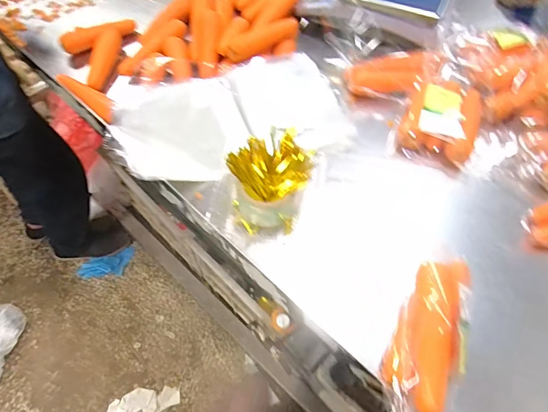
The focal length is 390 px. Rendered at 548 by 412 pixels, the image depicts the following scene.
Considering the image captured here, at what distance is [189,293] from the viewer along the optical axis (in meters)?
1.410

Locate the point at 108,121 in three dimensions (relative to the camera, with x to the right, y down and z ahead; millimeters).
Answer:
(-289, -147, 676)

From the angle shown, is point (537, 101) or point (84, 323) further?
point (84, 323)

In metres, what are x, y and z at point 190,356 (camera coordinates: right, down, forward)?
(-0.279, 0.505, 1.305)

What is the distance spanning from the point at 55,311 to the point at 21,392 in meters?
0.258

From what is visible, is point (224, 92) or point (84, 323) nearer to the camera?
point (224, 92)

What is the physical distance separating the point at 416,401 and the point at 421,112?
454mm

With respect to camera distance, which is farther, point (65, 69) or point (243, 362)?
point (243, 362)

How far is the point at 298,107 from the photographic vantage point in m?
0.717

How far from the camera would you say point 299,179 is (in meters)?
0.572

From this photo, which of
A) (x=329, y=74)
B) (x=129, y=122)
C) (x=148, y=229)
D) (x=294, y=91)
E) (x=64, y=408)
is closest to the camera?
(x=129, y=122)

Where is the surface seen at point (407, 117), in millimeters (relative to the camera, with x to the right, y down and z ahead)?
(229, -152, 668)

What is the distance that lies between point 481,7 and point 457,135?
0.410 metres

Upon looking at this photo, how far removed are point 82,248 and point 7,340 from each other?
1.209 ft

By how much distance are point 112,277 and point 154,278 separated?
156 mm

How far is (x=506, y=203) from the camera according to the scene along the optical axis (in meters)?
0.631

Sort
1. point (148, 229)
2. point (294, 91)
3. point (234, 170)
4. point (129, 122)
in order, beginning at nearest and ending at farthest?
point (234, 170), point (129, 122), point (294, 91), point (148, 229)

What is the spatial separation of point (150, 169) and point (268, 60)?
1.095ft

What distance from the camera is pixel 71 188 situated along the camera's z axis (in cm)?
116.1

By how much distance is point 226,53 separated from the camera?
2.427 feet

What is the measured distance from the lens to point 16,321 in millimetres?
1294

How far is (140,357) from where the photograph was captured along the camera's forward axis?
4.280 feet

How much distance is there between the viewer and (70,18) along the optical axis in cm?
87.4
